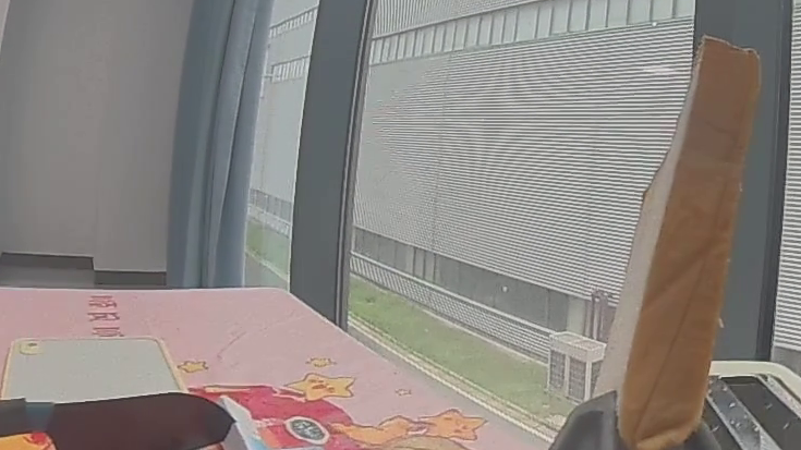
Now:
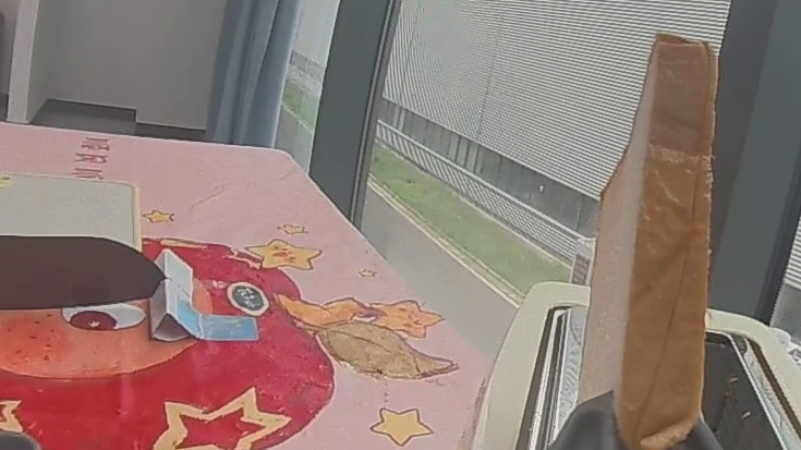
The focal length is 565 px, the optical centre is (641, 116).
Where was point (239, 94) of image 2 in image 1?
[203, 233]
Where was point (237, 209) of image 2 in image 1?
[261, 350]
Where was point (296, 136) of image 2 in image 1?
[261, 272]
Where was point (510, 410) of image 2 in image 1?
hidden
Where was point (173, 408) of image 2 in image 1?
out of view
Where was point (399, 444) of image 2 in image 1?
out of view
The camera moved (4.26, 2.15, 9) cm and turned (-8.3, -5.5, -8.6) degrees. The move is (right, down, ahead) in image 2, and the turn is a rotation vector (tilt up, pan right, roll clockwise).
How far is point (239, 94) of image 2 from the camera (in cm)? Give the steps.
In image 1: (203, 233)
Lens distortion: too large to triangulate
Depth by eye: about 205.5 cm
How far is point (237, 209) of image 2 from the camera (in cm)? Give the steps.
In image 1: (261, 350)
Lens distortion: too large to triangulate
Depth by eye: about 63.0 cm
